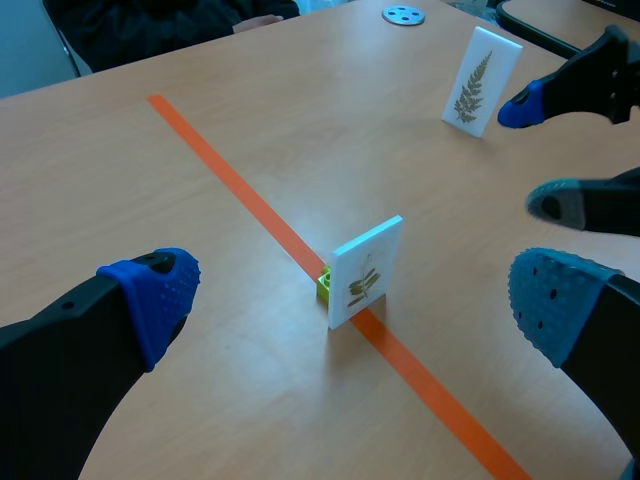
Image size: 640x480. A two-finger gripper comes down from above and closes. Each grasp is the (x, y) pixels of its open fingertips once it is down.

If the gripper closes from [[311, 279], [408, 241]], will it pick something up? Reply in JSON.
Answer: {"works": true}

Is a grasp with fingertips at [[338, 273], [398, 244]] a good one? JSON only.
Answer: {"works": false, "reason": "finger_hits_object"}

